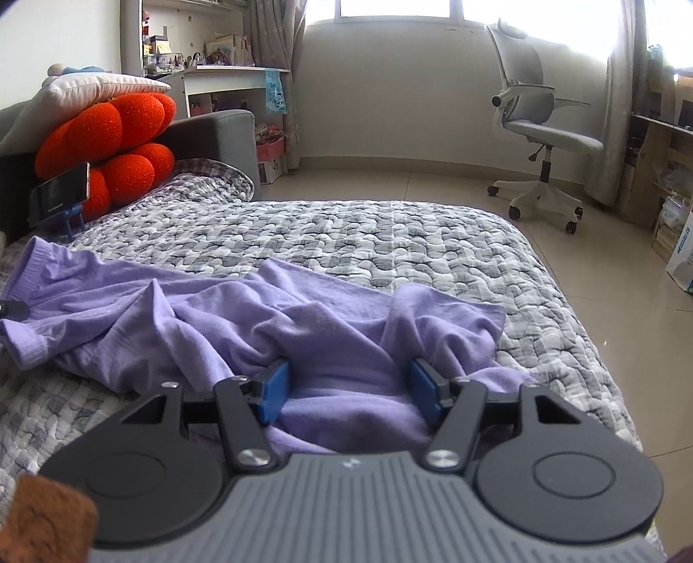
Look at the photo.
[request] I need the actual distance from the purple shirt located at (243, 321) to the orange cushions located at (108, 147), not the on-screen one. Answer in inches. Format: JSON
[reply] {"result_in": 23.5}
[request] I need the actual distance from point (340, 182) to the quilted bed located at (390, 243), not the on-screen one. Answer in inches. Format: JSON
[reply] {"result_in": 65.9}
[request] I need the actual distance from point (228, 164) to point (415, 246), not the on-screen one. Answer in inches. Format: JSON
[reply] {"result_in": 23.8}
